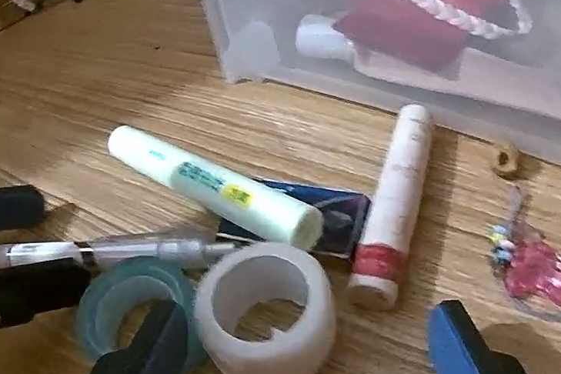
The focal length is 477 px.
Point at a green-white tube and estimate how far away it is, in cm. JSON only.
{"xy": [214, 194], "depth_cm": 15.3}
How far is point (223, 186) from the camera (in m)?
0.153
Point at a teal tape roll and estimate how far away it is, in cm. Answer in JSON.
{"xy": [129, 298], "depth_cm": 14.3}
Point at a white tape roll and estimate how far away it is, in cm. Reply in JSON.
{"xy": [266, 313], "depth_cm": 14.6}
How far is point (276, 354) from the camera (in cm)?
11.2
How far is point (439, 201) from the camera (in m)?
0.167
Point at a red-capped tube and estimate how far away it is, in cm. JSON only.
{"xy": [391, 206], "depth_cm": 15.0}
